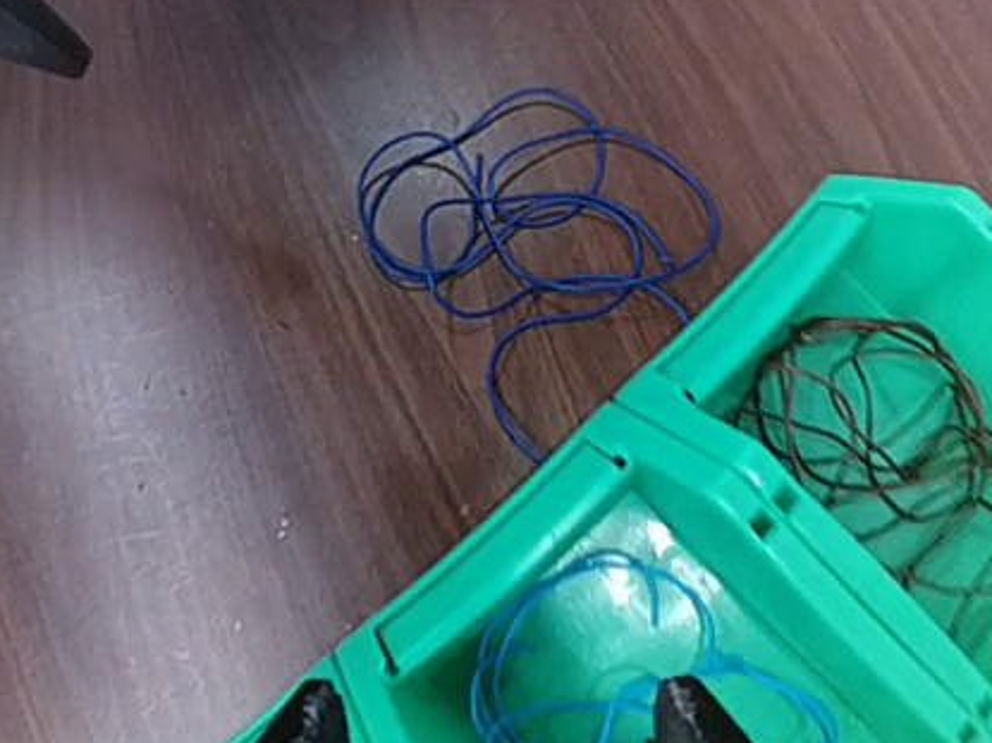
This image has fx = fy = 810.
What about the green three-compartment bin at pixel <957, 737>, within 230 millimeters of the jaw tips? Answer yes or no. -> yes
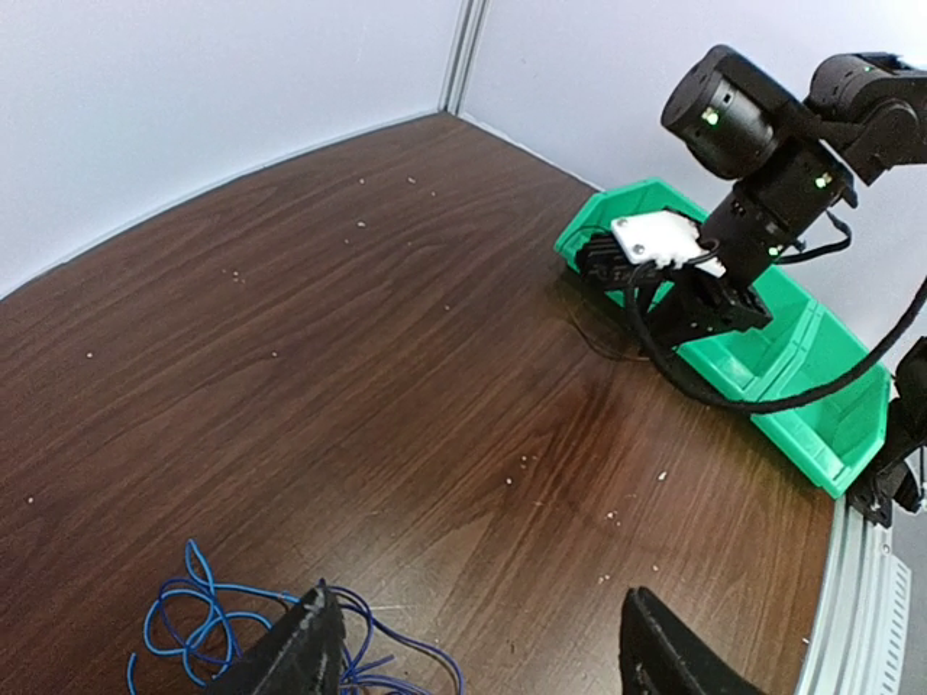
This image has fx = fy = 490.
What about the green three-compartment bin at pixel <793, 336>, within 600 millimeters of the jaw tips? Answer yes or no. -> yes
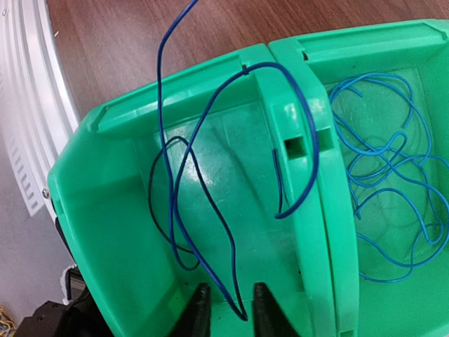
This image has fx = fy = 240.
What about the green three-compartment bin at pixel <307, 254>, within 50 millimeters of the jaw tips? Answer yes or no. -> yes
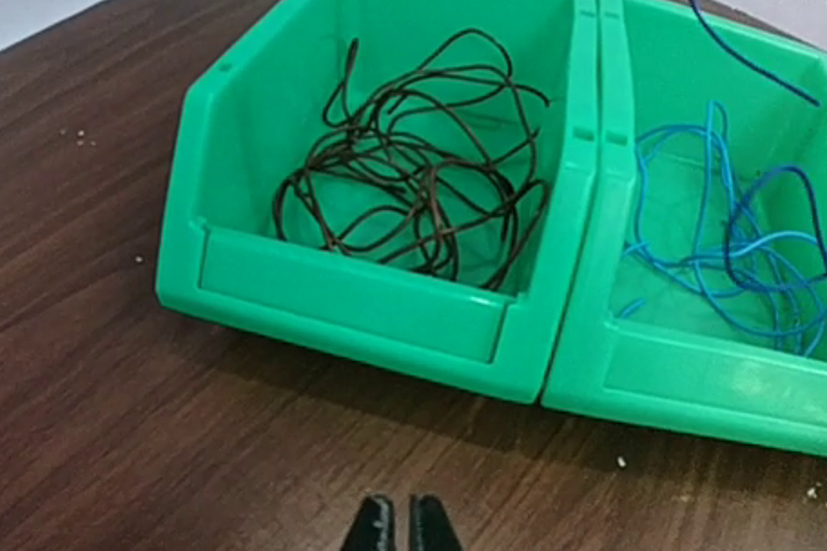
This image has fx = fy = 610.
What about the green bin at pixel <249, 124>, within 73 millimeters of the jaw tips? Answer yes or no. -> no
